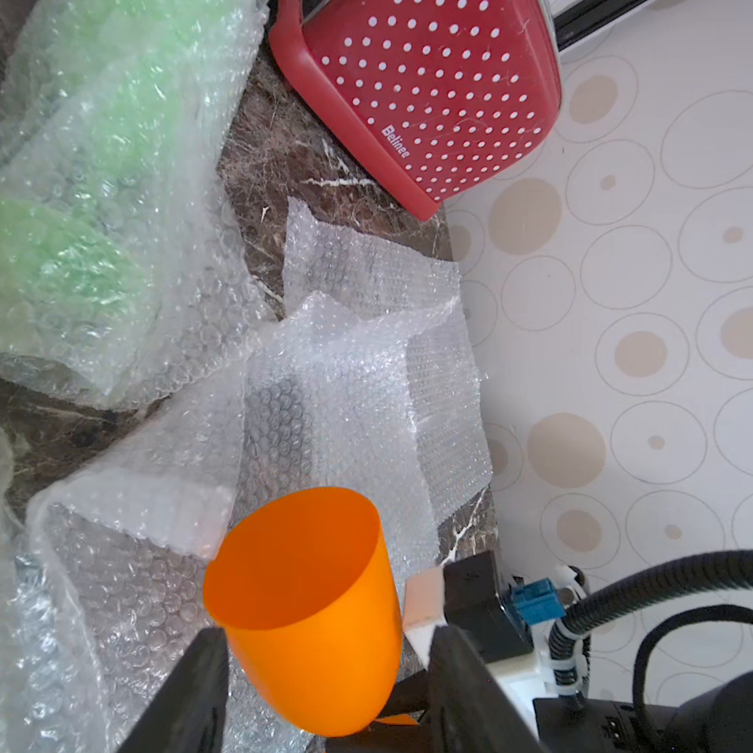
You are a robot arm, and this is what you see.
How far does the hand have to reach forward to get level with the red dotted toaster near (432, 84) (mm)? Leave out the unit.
404
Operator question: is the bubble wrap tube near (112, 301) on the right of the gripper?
no
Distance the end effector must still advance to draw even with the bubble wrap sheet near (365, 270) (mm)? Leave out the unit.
401
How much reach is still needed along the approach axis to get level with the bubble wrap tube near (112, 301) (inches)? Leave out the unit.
4
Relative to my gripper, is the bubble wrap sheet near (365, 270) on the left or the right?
right
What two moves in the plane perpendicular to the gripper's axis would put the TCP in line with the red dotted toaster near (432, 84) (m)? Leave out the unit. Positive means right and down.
[0.09, -0.14]
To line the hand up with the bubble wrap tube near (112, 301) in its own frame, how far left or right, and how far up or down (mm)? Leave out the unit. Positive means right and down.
[-79, -43]
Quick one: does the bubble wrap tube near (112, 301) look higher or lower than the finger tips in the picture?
higher
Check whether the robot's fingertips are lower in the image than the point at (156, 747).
no
